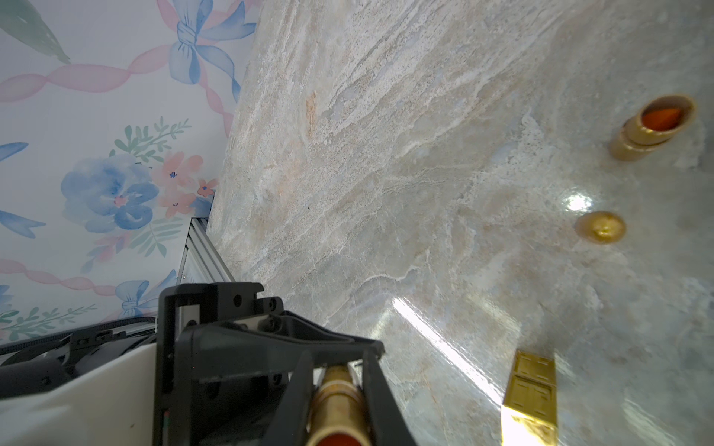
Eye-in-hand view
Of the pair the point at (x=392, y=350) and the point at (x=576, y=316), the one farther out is the point at (x=392, y=350).
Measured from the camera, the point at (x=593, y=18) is 0.163 m away.
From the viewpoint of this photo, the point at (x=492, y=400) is 0.199 m away.
